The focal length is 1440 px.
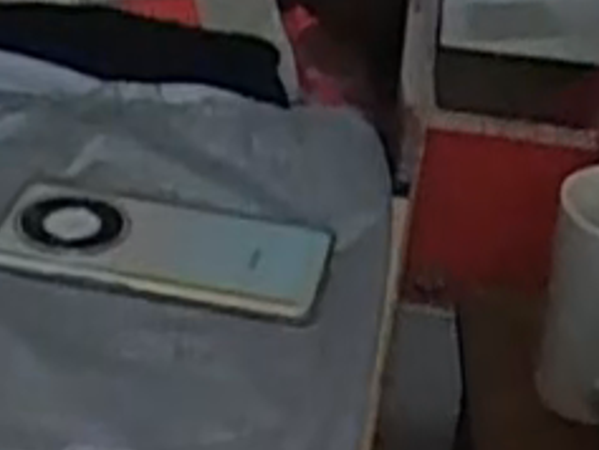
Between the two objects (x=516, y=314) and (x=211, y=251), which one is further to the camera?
(x=516, y=314)

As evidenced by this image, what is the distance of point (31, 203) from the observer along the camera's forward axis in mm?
730

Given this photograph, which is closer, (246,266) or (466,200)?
(246,266)

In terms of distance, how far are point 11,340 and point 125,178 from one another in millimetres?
139

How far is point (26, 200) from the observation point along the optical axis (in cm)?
73.6

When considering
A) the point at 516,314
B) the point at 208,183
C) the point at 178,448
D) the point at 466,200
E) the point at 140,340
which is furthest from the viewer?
the point at 466,200

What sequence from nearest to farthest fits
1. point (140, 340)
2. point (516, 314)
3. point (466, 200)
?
1. point (140, 340)
2. point (516, 314)
3. point (466, 200)

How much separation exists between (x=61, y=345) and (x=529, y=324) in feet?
1.304

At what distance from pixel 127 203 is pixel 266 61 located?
47.6cm

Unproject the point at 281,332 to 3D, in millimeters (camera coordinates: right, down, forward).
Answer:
(-8, 50, 669)

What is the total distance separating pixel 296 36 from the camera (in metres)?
1.359

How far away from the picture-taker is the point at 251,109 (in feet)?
2.623

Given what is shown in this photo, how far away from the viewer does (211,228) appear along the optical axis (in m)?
0.727

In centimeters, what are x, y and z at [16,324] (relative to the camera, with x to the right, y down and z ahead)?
(-13.0, 4.6, 65.0)

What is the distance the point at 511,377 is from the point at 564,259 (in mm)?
105

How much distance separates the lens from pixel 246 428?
1.988 ft

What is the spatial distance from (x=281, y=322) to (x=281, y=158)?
5.13 inches

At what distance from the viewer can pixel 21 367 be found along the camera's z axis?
0.621 metres

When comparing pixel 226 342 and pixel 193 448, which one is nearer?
pixel 193 448

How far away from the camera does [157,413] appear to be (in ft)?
1.994

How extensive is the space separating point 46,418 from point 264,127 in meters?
0.249

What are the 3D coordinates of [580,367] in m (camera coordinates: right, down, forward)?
(0.166, 0.085, 0.870)

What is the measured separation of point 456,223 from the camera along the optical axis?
133.2 centimetres
